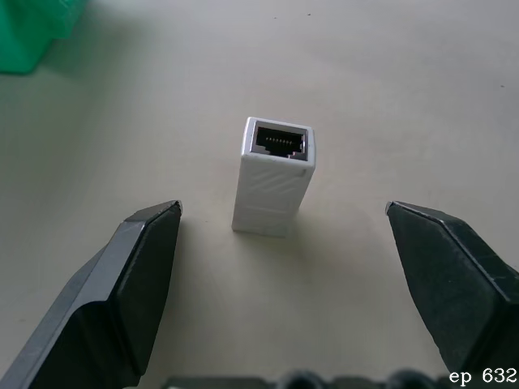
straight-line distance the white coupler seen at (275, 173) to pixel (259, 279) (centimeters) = 3.5
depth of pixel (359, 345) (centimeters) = 9.0
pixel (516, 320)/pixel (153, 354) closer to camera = pixel (516, 320)
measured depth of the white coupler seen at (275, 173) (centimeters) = 8.7
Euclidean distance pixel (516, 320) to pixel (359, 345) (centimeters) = 4.2
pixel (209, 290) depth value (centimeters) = 9.5
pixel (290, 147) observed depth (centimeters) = 9.2
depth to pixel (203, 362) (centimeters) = 8.3
